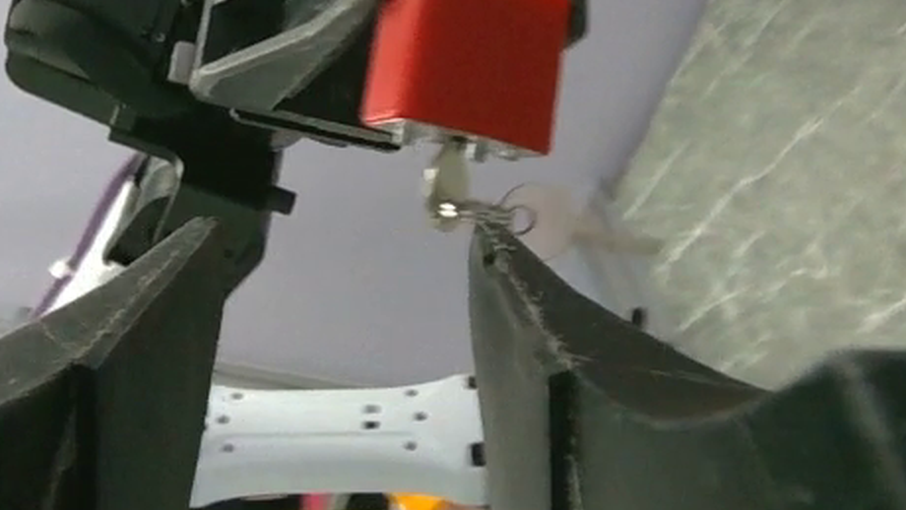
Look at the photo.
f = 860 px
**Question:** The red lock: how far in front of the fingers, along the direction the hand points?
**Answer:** 2.8 cm

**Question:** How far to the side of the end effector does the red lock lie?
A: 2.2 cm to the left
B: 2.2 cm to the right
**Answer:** B

